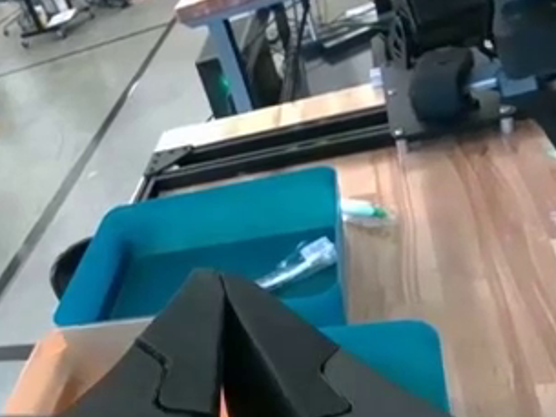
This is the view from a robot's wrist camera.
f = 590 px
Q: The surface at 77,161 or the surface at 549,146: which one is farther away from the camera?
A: the surface at 77,161
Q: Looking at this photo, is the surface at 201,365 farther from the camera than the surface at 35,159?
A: no
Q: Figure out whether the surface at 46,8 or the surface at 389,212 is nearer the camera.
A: the surface at 389,212
